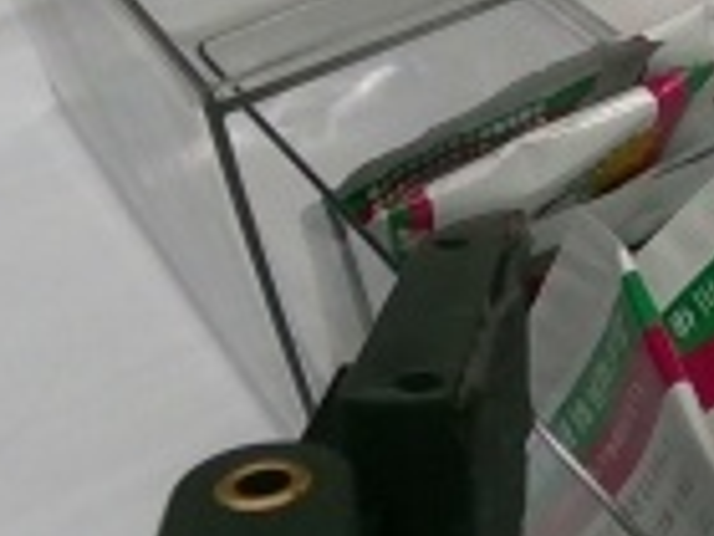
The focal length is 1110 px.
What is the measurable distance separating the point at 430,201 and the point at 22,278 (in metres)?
0.161

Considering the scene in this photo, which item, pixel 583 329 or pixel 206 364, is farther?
pixel 206 364

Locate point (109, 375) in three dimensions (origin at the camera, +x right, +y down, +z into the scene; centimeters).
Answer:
(-5.5, 2.5, 28.0)

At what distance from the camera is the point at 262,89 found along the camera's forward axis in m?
0.163

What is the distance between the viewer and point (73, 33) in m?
0.256

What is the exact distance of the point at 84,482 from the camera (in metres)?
0.259

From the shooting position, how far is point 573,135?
18.2cm

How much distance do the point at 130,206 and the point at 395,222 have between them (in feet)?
0.508

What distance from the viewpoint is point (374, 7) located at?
1.229 feet

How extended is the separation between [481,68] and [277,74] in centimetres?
3.6

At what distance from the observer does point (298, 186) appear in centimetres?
17.1

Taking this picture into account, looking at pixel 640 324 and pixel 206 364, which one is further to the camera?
pixel 206 364

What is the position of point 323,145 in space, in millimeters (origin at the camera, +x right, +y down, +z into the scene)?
(-4, -18, 172)

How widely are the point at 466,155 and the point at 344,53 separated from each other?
28mm

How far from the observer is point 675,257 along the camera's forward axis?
14.4 cm

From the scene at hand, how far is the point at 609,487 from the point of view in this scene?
128mm

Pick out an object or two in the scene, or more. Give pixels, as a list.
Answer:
- box wall (298, 216)
